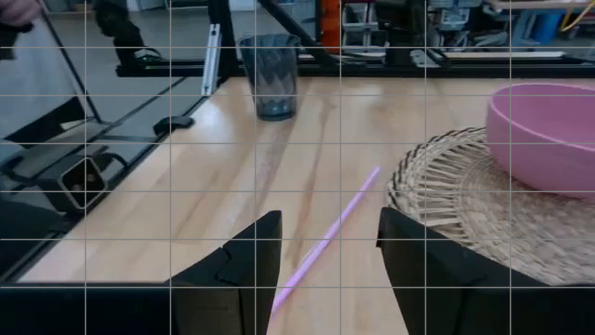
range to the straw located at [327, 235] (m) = 0.27
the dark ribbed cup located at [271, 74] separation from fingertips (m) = 0.36
